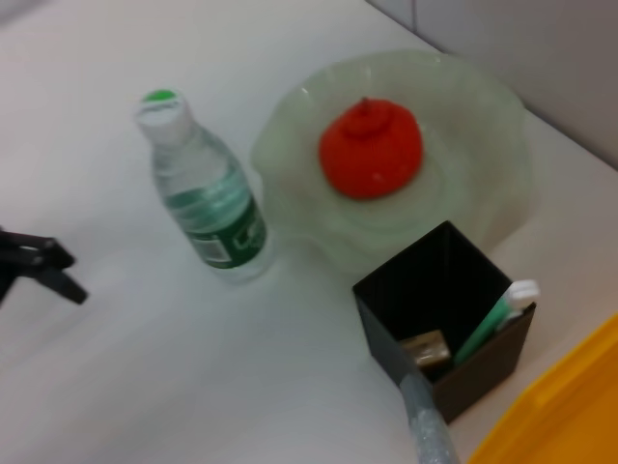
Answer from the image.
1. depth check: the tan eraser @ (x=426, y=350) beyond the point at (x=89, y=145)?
No.
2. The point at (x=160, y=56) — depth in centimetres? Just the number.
66.3
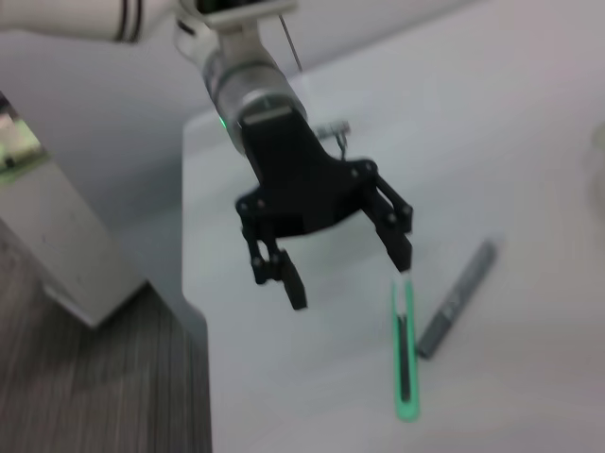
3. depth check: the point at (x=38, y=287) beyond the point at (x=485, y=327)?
Yes.
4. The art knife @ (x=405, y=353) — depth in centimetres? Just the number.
40.3
